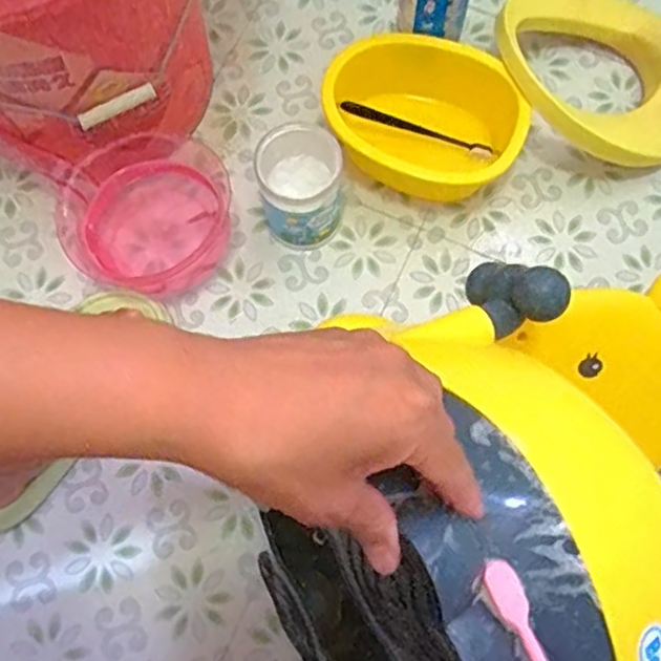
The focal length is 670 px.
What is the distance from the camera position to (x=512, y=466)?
32.5 centimetres

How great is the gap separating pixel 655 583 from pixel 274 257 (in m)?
0.488

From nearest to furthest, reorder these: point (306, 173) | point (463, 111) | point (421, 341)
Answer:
point (421, 341) < point (306, 173) < point (463, 111)

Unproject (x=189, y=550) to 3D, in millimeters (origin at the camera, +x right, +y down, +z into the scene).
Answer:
(-139, 217, 663)

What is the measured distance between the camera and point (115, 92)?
63.4 cm

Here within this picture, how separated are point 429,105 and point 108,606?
616 mm

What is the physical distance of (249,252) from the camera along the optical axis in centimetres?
73.4

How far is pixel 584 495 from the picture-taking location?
397mm

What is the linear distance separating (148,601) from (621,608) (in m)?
0.450

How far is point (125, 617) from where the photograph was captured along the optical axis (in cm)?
65.1

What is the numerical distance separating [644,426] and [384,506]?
0.440 meters

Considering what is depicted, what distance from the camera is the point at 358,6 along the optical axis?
2.730ft

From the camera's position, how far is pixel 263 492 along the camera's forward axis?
236 millimetres

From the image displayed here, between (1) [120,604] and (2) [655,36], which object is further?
(2) [655,36]

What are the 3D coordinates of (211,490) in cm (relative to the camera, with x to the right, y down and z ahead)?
(-12.0, 16.1, 67.4)

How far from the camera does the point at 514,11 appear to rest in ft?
2.392

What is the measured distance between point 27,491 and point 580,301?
0.556 m

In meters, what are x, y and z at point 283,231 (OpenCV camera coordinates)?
(-0.049, -0.103, 0.698)

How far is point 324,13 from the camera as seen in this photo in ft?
2.735

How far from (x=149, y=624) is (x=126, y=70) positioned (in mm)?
524

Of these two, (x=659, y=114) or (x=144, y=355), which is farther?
(x=659, y=114)

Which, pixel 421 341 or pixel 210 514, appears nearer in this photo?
pixel 421 341

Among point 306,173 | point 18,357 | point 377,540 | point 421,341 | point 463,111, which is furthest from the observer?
point 463,111
